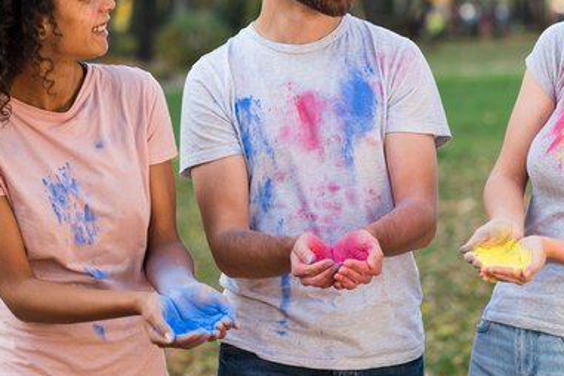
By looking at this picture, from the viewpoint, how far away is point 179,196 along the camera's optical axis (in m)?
19.9

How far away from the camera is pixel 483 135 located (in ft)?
81.7

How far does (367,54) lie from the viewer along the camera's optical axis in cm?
419

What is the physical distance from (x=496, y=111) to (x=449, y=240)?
1365cm

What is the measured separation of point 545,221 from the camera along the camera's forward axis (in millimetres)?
3961

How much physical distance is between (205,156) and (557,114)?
3.11 feet

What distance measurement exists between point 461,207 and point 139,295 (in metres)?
14.1

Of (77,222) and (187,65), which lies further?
(187,65)

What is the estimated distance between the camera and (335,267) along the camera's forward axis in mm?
3763

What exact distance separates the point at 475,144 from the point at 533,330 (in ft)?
65.3

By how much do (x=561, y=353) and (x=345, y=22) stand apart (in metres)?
1.09

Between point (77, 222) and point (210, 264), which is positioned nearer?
point (77, 222)

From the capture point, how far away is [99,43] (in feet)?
13.0

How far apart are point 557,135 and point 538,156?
0.07 meters

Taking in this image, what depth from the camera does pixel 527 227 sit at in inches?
158

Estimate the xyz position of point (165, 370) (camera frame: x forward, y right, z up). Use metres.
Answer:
(4.09, -0.31, -0.49)

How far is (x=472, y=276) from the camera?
13.8 metres

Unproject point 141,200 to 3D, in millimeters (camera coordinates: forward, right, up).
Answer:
(3959, -363, -32)

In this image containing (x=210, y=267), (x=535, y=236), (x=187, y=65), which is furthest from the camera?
(x=187, y=65)

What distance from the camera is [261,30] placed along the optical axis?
4261 mm

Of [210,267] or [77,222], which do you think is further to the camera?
[210,267]

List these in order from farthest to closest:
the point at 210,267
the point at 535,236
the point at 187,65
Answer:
1. the point at 187,65
2. the point at 210,267
3. the point at 535,236

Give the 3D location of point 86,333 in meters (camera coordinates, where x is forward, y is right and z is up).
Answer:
(3.92, -0.50, -0.37)
